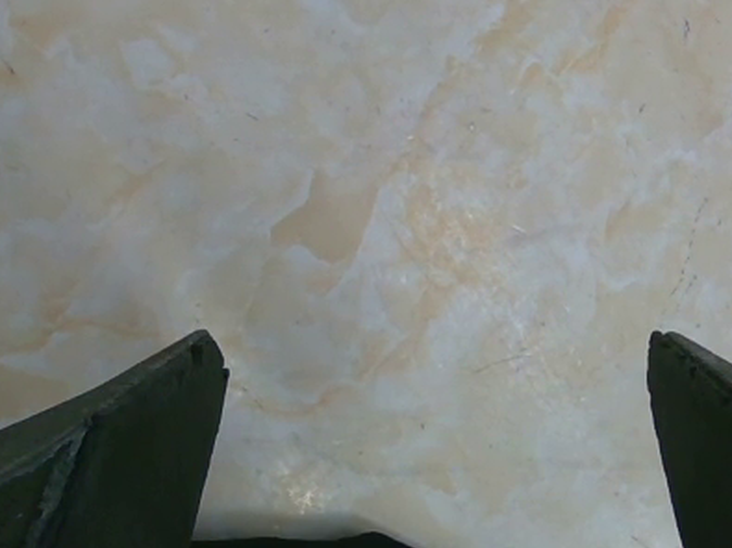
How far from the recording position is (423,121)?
273 millimetres

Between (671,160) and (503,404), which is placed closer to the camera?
(503,404)

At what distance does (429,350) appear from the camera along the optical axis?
0.267 meters

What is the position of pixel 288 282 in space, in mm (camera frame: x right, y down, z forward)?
(-26, 3, 254)

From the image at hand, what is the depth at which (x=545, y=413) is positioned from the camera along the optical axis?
28.0 cm

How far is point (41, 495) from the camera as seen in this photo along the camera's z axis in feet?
0.284

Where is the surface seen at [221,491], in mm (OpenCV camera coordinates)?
(-47, 71, 243)

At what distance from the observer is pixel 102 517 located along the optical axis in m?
0.101

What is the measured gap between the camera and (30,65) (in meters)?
0.235

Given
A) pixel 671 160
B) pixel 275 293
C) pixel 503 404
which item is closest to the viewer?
pixel 275 293

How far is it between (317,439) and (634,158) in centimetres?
17.6

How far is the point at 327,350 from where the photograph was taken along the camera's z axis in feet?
0.841

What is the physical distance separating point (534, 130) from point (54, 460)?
0.237m

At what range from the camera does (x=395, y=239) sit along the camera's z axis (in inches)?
10.49

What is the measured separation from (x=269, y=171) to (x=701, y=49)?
0.678 feet

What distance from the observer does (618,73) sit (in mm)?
300

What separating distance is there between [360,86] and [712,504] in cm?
19.7

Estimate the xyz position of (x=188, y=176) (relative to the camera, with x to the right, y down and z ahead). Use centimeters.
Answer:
(-5.9, -3.2, 24.6)

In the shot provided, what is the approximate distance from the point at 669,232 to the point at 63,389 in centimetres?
24.1

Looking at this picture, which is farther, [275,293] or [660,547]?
[660,547]

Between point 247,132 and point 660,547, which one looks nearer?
point 247,132

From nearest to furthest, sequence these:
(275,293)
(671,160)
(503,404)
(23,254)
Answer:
(23,254), (275,293), (503,404), (671,160)

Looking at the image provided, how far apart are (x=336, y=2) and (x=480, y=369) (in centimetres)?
14.7
